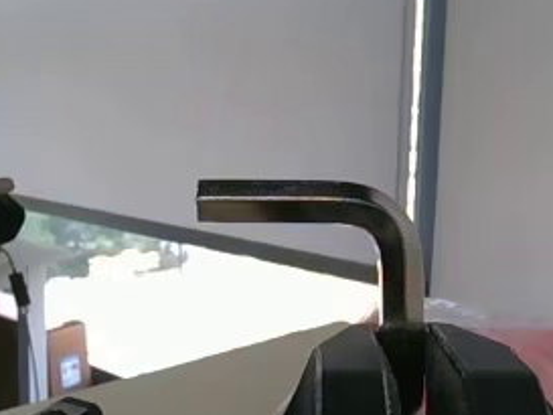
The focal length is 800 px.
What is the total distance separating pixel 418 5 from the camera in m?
0.87

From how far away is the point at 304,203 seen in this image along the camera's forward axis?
0.10m

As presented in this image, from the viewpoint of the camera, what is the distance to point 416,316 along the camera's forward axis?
0.315 ft

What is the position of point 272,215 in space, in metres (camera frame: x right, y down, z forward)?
(-0.001, 0.001, 0.102)

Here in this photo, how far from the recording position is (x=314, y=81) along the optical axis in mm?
950

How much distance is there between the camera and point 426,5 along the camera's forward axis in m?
0.87

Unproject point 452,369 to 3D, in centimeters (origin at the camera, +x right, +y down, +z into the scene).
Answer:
(1.8, 1.7, 8.1)

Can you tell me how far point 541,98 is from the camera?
2.640ft

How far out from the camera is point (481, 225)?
856mm

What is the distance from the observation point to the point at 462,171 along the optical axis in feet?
2.83

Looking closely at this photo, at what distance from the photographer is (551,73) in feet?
2.62

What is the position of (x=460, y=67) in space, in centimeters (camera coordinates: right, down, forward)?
(19.3, -14.4, 85.7)
